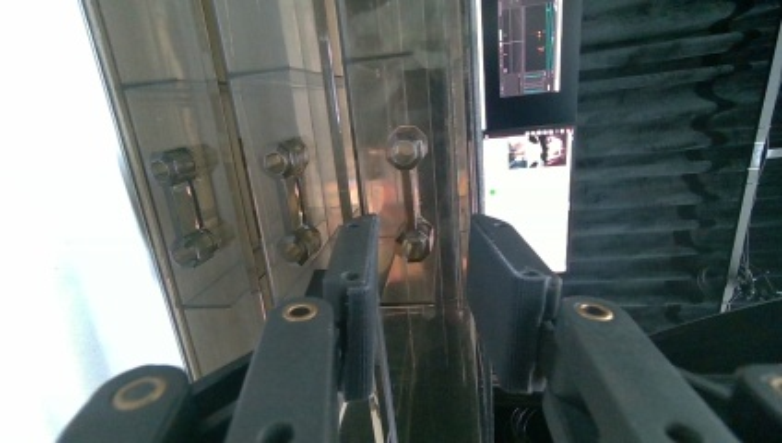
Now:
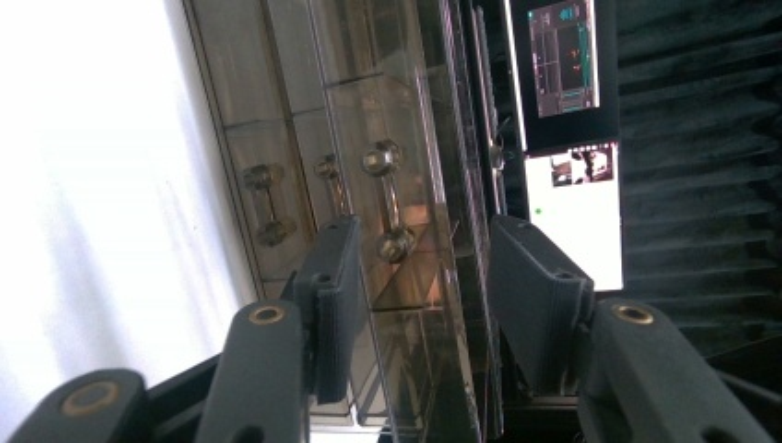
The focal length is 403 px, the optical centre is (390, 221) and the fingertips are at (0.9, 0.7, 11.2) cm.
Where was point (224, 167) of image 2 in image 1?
[124, 148]
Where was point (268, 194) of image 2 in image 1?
[191, 191]
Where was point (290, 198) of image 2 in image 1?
[225, 196]
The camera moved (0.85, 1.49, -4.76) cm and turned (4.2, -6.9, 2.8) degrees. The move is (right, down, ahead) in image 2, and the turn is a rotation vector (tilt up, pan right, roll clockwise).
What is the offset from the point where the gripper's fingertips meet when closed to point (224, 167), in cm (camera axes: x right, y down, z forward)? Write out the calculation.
In image 1: (124, 148)
Lens distortion: small
Corrected for the turn = (124, 148) rotated by (-4.2, 6.9, -2.8) degrees = (189, 193)
Parallax in x = 189 − 224 = -35 px
Pixels from centre = 189 − 390 = -201 px
Depth = (focal length × move right − pixels from centre × move ahead) / parallax = (403 × 0.85 − (-201) × (-4.76)) / (-35) = (342.55 − 956.76) / (-35) = -614.21 / (-35) = 17.5 cm
Right of the camera = (x − centre x) × depth / focal length = (224 − 390) × 17.5 / 403 = -7.2 cm
Down from the camera = (y − centre y) × depth / focal length = (167 − 221) × 17.5 / 403 = -2.3 cm
Offset = (right, down, depth) − fingertips = (-7.2, -2.3, 17.5) − (0.9, 0.7, 11.2) = (-8.1, -3.0, 6.3) cm
Between the fingers? no
